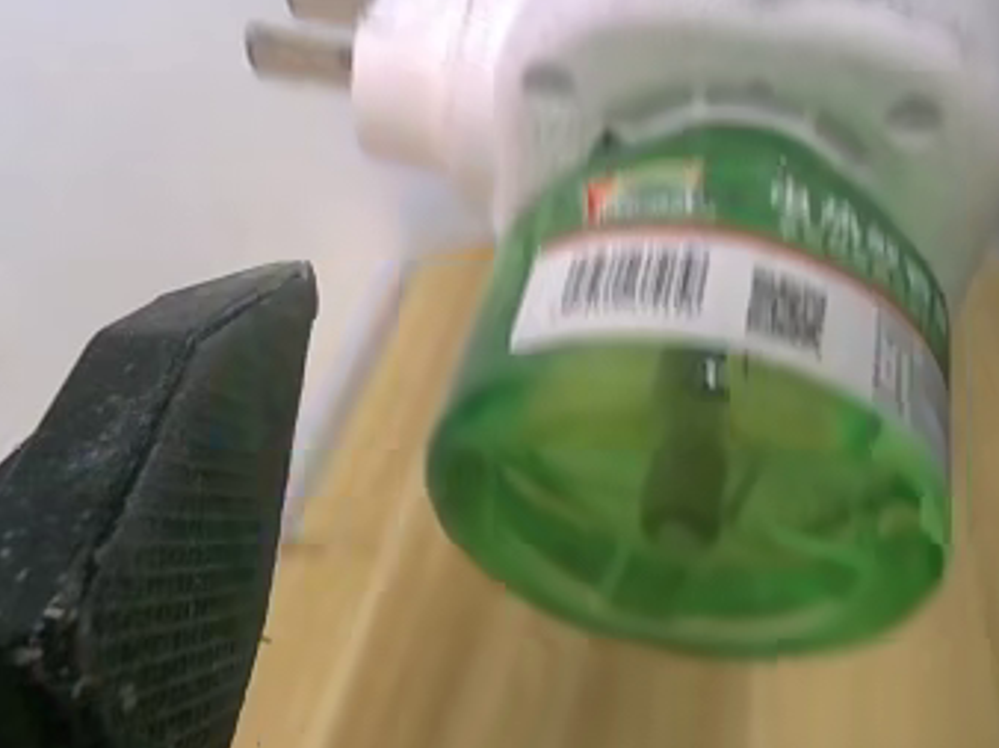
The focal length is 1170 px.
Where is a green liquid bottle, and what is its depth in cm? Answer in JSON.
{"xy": [787, 388], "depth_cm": 8.3}
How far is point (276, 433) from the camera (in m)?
0.091
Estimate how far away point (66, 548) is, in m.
0.062
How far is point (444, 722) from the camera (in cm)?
35.0
